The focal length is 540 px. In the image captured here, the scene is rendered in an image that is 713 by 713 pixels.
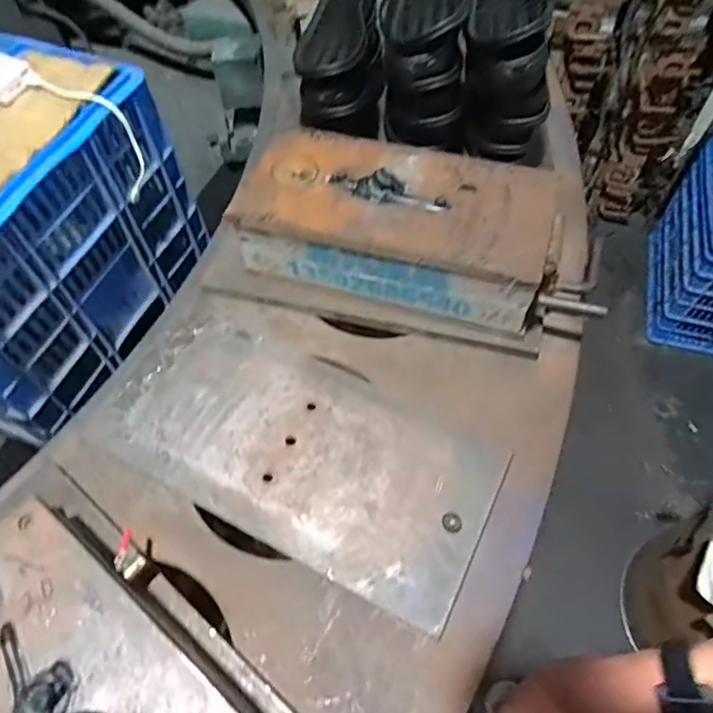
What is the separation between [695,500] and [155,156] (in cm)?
130.0

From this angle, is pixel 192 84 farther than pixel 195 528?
Yes

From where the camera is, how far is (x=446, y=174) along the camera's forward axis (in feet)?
2.23

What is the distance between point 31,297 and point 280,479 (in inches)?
15.42

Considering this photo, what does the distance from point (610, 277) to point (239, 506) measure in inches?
45.76

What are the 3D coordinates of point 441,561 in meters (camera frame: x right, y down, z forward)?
(0.087, 0.210, 0.554)

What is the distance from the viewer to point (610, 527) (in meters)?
1.25

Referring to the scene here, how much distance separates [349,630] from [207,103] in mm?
1245

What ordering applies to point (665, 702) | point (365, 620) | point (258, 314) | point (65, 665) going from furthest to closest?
point (258, 314)
point (365, 620)
point (65, 665)
point (665, 702)

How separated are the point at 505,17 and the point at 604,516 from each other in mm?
1055

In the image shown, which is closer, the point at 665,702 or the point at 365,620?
the point at 665,702

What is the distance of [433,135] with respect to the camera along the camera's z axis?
0.78 metres

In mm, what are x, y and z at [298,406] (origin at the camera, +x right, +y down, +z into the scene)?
(-69, 59, 646)

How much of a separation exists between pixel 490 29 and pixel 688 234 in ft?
2.57

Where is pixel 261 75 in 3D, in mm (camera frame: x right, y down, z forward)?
(-188, -559, 1079)

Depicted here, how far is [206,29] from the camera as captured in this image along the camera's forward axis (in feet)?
4.44

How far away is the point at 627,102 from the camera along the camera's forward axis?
1.33 metres

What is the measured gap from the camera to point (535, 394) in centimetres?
68.4

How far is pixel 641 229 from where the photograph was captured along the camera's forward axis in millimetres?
1436

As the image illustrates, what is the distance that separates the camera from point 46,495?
0.59 meters

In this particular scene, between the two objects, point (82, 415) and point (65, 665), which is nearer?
point (65, 665)

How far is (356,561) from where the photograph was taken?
55.7 centimetres

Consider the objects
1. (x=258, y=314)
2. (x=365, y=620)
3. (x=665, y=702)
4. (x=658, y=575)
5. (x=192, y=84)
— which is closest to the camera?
(x=665, y=702)
